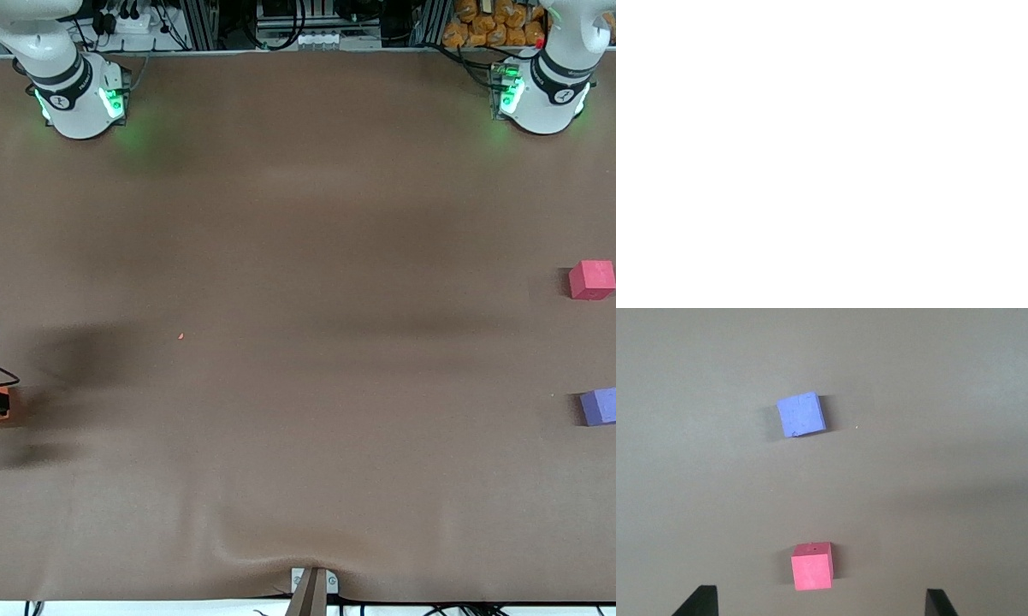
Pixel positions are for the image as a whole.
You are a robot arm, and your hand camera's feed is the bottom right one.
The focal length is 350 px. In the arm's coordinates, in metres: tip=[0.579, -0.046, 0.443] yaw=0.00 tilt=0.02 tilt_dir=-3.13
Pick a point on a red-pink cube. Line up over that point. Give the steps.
Red-pink cube: pixel (812, 568)
Where the gripper would land: (845, 489)
Error right in the picture ≈ -0.056 m
Error up in the picture ≈ -0.124 m
Picture right, in the arm's axes = (cos(yaw), sin(yaw)) = (cos(0.00), sin(0.00)) = (1.000, 0.000)
Picture up, in the arm's axes = (-sin(yaw), cos(yaw)) = (0.000, 1.000)
Move = error right × picture right + error up × picture up = -0.056 × (1.000, 0.000) + (-0.124) × (0.000, 1.000) = (-0.056, -0.124) m
New position = tip + move = (0.579, -0.046) + (-0.056, -0.124) = (0.523, -0.170) m
Length of the move = √((-0.056)² + (-0.124)²) = 0.136 m
Lined up before moving (within 0.02 m)? 0.136 ≥ 0.02, so no
